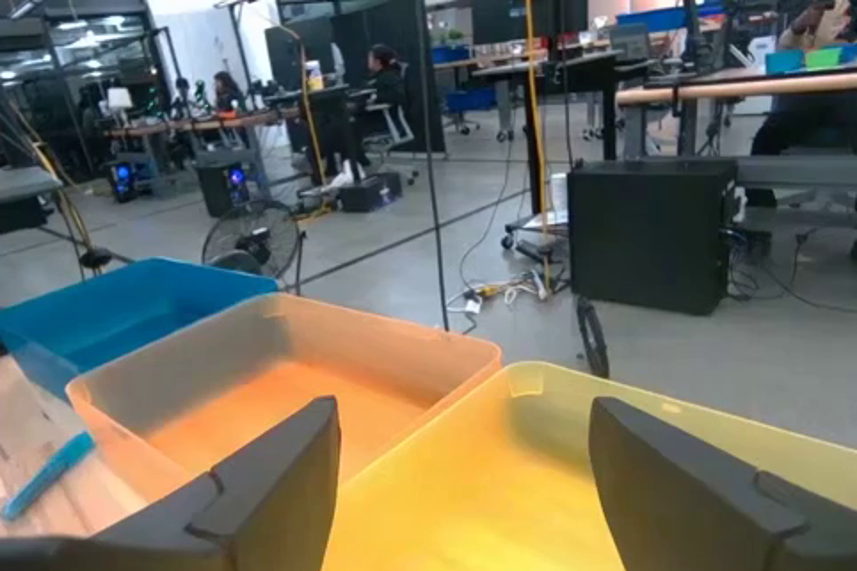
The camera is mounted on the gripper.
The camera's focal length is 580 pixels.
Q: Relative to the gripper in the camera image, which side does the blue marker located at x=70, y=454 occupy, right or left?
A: Left
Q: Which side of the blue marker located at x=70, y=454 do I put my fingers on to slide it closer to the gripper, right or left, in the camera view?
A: Left
